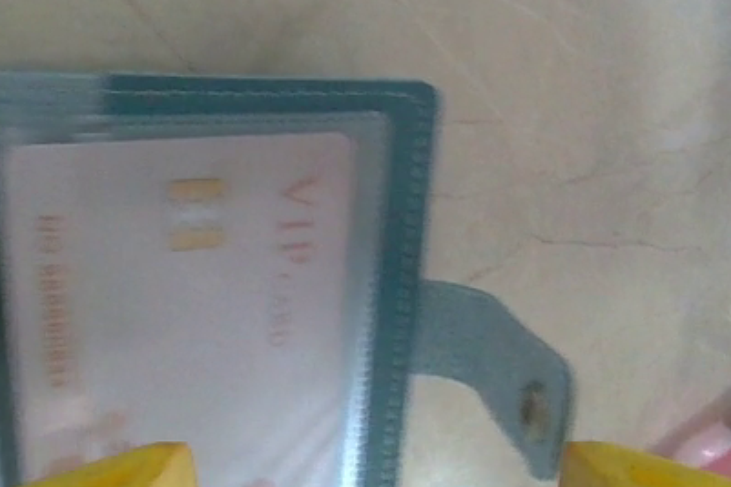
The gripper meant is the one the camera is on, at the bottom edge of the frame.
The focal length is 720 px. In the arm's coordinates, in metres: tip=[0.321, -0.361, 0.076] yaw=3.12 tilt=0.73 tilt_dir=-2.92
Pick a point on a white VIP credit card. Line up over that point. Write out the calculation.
White VIP credit card: pixel (181, 318)
Going straight down, the gripper lands at: (215, 363)
Offset right in the image ≈ -0.005 m
Offset up in the image ≈ 0.010 m
Image right, in the arm's axes = (cos(yaw), sin(yaw)) = (cos(3.12), sin(3.12)) = (-1.000, 0.022)
Image up, in the arm's axes = (-sin(yaw), cos(yaw)) = (-0.022, -1.000)
Move = offset right × image right + offset up × image up = -0.005 × (-1.000, 0.022) + 0.010 × (-0.022, -1.000) = (0.005, -0.010) m
New position = tip + move = (0.321, -0.361) + (0.005, -0.010) = (0.326, -0.371) m
Length of the move = √(0.005² + (-0.010)²) = 0.011 m
Lined up before moving (within 0.02 m)? 0.011 < 0.02, so yes
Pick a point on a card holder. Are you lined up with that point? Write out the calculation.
Card holder: pixel (409, 318)
Going straight down, the gripper lands at: (215, 363)
Offset right in the image ≈ 0.040 m
Offset up in the image ≈ -0.002 m
Image right, in the arm's axes = (cos(yaw), sin(yaw)) = (cos(3.12), sin(3.12)) = (-1.000, 0.022)
Image up, in the arm's axes = (-sin(yaw), cos(yaw)) = (-0.022, -1.000)
Move = offset right × image right + offset up × image up = 0.040 × (-1.000, 0.022) + (-0.002) × (-0.022, -1.000) = (-0.040, 0.003) m
New position = tip + move = (0.321, -0.361) + (-0.040, 0.003) = (0.281, -0.358) m
Length of the move = √((-0.040)² + 0.003²) = 0.040 m
Lined up (within 0.02 m)? 0.040 ≥ 0.02, so no
